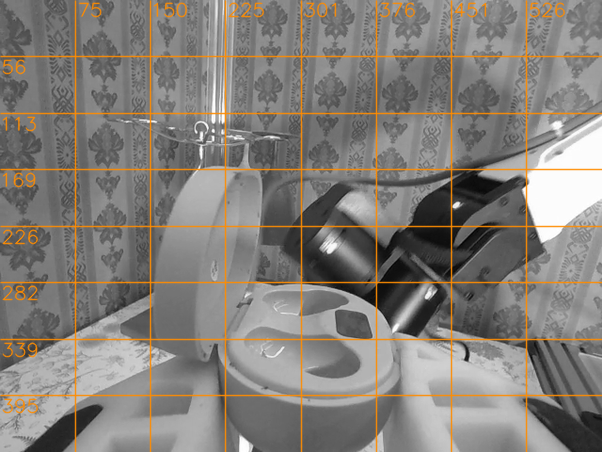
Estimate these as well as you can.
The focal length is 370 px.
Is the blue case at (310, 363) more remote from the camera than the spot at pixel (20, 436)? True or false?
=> False.
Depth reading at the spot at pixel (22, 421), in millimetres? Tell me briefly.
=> That's 416 mm.
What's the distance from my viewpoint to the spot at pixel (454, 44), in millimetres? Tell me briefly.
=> 660 mm or so.
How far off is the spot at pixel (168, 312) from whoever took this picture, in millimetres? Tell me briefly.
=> 63 mm.
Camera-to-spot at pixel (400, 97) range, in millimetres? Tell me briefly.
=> Estimated at 711 mm.
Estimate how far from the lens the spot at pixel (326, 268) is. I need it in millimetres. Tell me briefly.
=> 241 mm or so.
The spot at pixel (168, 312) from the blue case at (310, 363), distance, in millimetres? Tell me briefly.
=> About 32 mm.
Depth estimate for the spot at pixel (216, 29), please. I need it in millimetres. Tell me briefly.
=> It's roughly 787 mm from the lens.
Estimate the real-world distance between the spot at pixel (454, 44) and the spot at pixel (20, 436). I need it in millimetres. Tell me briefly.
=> Somewhere around 849 mm.
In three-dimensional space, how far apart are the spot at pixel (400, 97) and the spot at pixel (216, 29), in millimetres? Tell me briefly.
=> About 421 mm, straight-line.
